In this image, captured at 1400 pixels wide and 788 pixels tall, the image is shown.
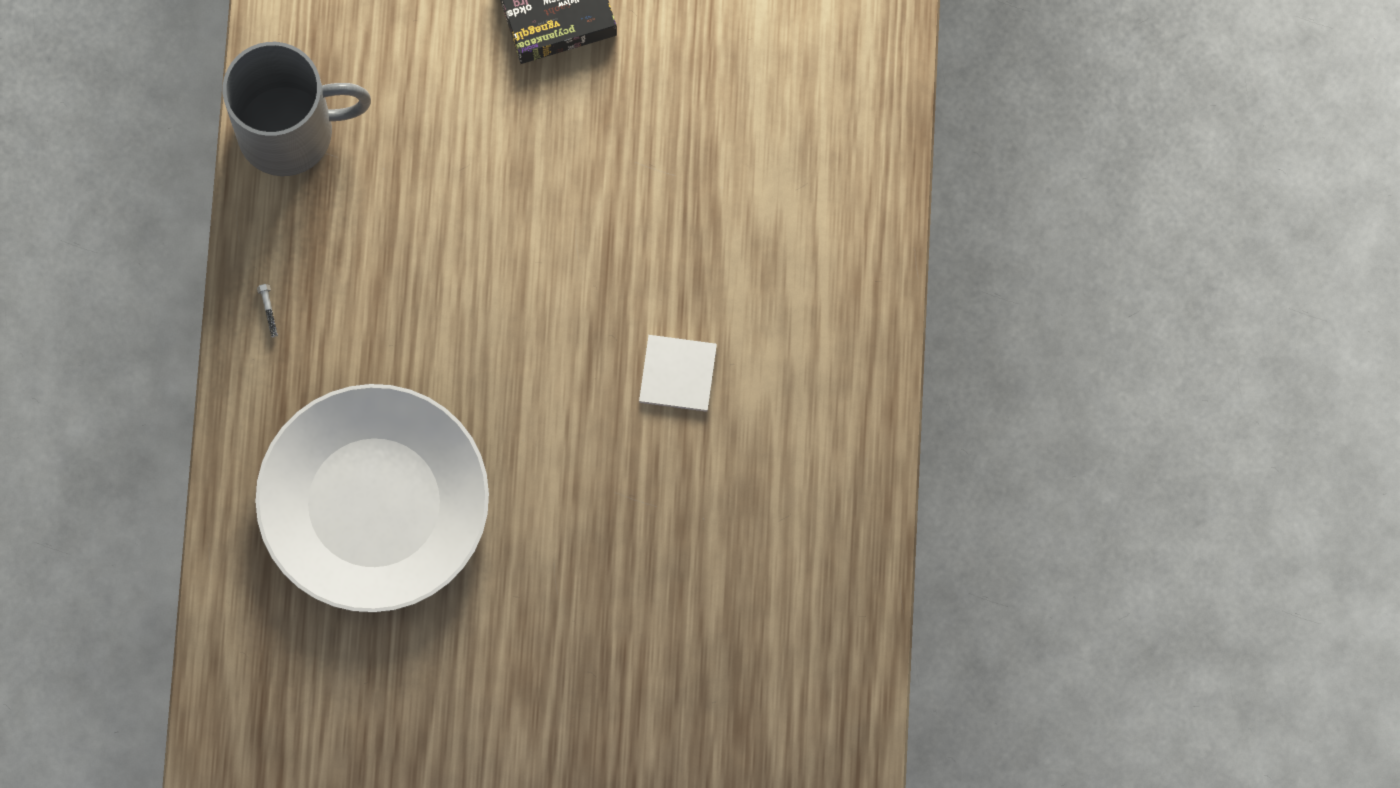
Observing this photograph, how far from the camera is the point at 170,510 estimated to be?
410.5cm

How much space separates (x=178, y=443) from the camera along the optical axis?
4.121m

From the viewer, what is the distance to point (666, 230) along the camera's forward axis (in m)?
3.445

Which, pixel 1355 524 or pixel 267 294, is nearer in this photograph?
pixel 267 294

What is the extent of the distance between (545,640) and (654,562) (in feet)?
0.355

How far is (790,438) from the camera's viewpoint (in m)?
3.405

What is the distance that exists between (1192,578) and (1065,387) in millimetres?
227

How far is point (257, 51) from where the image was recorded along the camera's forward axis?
336.6 centimetres

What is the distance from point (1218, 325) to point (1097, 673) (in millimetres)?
373

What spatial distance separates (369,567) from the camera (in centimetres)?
337.3

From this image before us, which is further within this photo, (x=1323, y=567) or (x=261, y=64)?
(x=1323, y=567)

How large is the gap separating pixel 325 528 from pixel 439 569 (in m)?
0.101

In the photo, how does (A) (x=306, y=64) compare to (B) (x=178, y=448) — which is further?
(B) (x=178, y=448)

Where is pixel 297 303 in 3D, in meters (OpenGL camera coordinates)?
(-0.330, 0.074, -3.428)

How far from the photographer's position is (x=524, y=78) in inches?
136.78

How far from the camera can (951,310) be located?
4159 millimetres

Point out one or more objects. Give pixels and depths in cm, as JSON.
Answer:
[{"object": "mug", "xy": [283, 108], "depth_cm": 346.2}, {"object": "tile", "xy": [677, 373], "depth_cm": 341.1}]

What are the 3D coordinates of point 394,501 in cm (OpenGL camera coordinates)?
(-24.7, -8.7, -338.6)
